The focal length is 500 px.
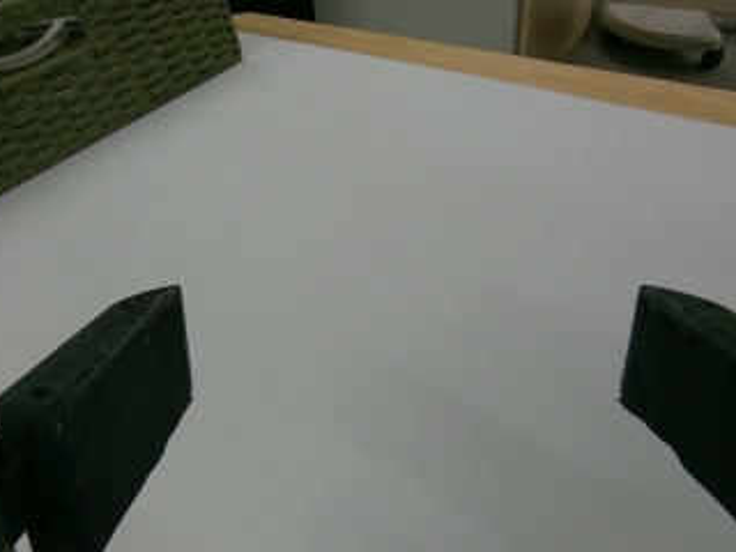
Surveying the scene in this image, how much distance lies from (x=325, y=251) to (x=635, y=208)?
0.627 feet

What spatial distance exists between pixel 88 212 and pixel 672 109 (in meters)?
0.46

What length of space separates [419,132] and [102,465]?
1.184ft

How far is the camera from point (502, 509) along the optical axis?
0.19 metres

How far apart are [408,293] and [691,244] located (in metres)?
0.16

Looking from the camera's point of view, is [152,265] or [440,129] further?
[440,129]

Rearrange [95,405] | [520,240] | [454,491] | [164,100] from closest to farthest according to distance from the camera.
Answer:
[95,405], [454,491], [520,240], [164,100]

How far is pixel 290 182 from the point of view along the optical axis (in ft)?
1.19

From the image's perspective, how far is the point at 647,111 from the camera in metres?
0.38

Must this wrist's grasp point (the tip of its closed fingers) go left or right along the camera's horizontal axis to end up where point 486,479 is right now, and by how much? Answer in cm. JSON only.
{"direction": "right", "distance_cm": 4.1}

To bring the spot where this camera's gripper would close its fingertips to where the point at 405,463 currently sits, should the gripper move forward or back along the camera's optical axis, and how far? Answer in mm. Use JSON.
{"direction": "forward", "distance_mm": 98}

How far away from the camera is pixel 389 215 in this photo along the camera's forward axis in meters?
0.33

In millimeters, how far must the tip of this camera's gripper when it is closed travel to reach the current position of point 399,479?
121

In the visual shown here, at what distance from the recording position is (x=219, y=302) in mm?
288

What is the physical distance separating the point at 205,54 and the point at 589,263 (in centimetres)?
41.5

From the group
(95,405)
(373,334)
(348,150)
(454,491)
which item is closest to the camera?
(95,405)

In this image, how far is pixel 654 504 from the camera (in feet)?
0.62

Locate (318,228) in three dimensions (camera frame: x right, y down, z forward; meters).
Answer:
(-0.032, -0.031, 0.325)

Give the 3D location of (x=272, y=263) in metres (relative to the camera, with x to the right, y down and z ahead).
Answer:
(-0.059, -0.008, 0.307)

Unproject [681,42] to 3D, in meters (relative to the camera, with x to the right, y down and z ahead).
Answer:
(0.953, -0.709, 1.523)

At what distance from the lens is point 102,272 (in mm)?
318

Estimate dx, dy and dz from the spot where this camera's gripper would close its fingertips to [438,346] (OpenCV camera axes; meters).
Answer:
(0.028, 0.027, 0.138)

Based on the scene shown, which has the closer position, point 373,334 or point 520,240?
point 373,334

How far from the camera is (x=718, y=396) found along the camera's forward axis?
0.252 ft

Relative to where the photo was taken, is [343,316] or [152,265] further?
[152,265]

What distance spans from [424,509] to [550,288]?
13.5 centimetres

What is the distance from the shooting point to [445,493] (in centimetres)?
20.0
